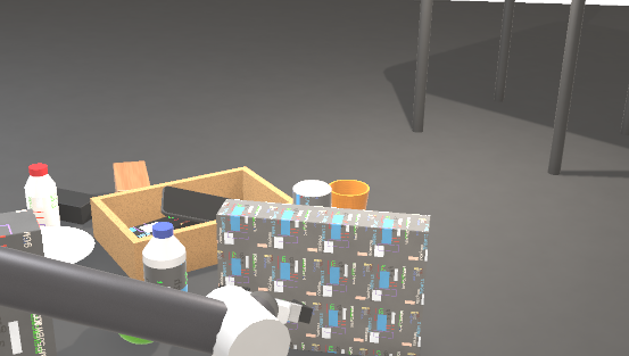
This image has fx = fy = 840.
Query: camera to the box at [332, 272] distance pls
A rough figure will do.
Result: 113 cm.
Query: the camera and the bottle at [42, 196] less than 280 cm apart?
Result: Yes.
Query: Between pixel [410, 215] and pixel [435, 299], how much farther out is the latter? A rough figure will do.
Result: 19 cm.
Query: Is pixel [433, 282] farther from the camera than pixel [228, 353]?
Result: Yes.
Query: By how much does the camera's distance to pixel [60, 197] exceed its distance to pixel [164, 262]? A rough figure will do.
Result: 34 cm.
